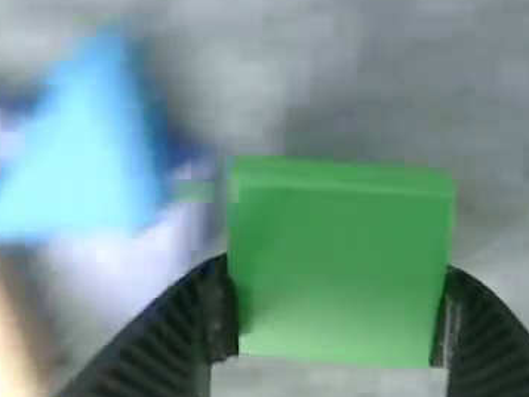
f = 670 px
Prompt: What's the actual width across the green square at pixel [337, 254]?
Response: 3.7 cm

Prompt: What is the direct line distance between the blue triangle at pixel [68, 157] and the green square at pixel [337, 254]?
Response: 4.7 cm

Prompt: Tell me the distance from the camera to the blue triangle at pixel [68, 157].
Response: 11.0 cm

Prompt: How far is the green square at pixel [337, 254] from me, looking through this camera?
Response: 11.1 cm

